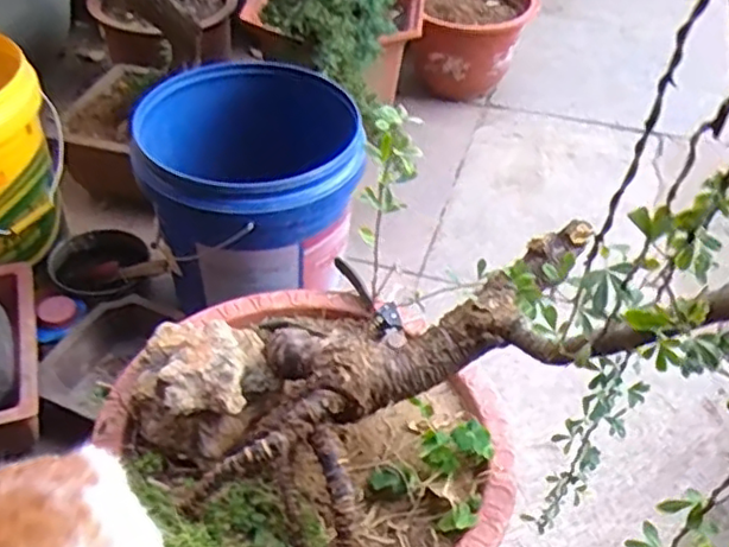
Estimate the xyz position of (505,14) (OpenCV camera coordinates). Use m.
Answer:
(0.302, -0.550, 1.664)

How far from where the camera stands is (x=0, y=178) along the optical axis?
3.573 ft

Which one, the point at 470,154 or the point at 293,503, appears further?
the point at 470,154

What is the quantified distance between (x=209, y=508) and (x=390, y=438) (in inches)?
8.14

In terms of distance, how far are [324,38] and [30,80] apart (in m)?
0.46

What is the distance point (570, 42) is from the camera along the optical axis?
1956 millimetres

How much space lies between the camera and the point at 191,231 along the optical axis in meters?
0.97

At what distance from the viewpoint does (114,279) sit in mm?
1214

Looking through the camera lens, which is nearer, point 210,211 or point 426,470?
point 426,470

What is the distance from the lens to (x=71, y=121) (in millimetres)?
1428

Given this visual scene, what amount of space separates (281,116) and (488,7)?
0.75 meters

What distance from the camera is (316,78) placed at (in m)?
1.10

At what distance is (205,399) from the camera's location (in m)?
0.69

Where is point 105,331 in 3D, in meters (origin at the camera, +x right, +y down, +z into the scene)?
(-0.403, 0.092, 1.110)

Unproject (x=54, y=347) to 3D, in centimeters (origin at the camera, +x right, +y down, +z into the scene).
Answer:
(-46.9, 11.3, 107.6)

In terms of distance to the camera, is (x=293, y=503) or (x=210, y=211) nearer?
(x=293, y=503)

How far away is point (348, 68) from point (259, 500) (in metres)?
0.78

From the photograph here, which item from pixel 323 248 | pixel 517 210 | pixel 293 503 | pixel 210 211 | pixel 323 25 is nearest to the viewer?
pixel 293 503

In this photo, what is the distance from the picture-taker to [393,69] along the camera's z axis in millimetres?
1468

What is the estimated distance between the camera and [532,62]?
1.93 meters

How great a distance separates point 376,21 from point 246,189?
0.45 metres

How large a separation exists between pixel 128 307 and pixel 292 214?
0.36 m

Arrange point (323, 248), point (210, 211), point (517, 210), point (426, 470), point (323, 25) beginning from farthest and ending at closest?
point (517, 210) → point (323, 25) → point (323, 248) → point (210, 211) → point (426, 470)
